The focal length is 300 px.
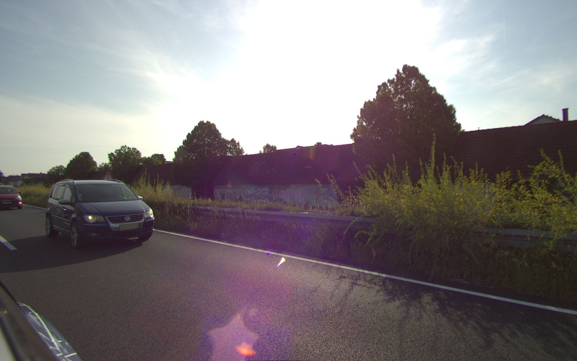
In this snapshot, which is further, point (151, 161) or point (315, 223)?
point (151, 161)

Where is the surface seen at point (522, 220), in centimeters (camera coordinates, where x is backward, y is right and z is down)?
(-499, 396, 65)

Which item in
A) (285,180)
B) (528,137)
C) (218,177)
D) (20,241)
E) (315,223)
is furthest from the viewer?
(218,177)

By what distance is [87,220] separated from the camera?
8.08m

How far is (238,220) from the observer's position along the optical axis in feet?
31.2

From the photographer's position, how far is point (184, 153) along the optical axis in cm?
4190

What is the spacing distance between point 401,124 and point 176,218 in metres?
16.8

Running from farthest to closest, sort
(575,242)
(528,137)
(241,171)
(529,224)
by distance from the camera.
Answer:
(241,171) > (528,137) > (529,224) > (575,242)

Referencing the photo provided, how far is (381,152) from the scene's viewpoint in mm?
22612

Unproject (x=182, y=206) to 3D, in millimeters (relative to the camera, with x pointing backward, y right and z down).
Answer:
(-11595, -3924, 1013)

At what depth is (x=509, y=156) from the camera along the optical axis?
69.1 feet

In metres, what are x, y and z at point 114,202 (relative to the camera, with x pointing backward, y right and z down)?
(-9.09, -5.16, 0.69)

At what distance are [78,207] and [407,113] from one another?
70.6 feet

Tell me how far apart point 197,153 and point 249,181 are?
9.62 metres

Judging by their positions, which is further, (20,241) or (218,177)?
(218,177)

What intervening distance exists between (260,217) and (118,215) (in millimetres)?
4205

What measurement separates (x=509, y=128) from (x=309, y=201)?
1781 cm

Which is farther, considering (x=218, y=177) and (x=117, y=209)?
(x=218, y=177)

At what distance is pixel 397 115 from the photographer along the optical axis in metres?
22.0

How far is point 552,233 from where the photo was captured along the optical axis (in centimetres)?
456

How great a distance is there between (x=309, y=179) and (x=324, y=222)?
24.3 meters

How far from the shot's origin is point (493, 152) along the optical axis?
22119mm

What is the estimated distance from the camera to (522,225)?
500 centimetres
